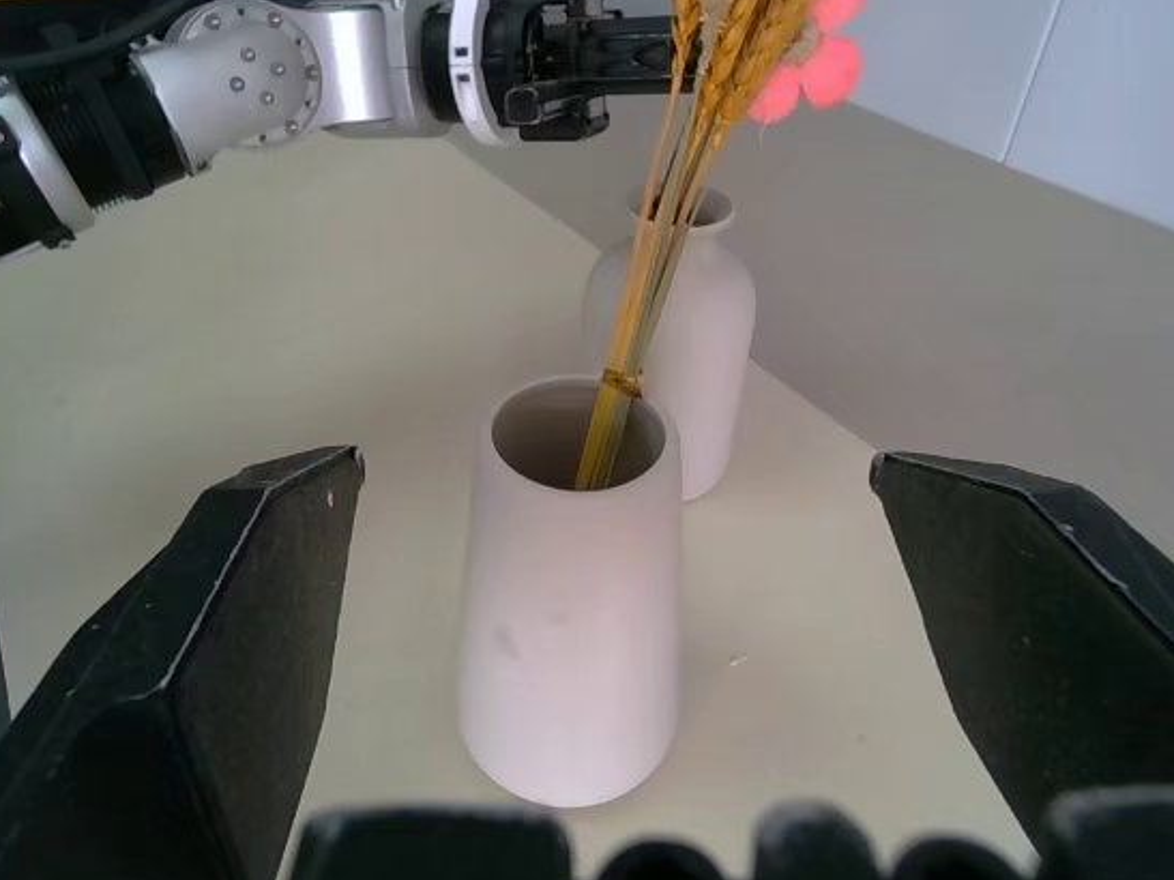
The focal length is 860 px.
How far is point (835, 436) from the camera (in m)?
0.45
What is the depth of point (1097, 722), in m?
0.07
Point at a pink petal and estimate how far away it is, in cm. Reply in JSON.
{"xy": [831, 74], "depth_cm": 24.0}
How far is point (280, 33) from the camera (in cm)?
32.5
